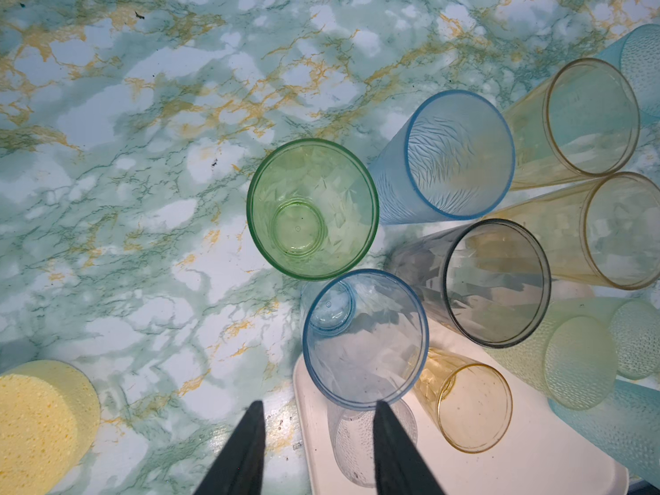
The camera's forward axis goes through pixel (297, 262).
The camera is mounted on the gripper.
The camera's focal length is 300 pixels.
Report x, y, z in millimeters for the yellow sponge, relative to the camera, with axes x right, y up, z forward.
(-248, -144, 246)
